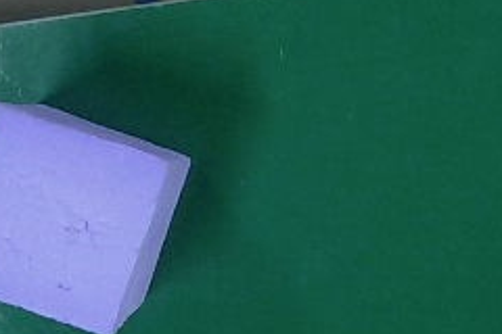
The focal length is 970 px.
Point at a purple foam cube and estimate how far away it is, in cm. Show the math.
Pixel: (67, 201)
Edges: (28, 310), (90, 124)
Apparent size = sqrt((90 - 28)^2 + (310 - 124)^2) = 196 px
True size: about 6.7 cm
Distance from the camera = focal length * true size / apparent size = 970 * 6.7 / 196 = 33.2 cm
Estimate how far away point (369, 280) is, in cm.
35.8
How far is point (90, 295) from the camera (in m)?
0.32
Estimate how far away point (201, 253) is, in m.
0.36
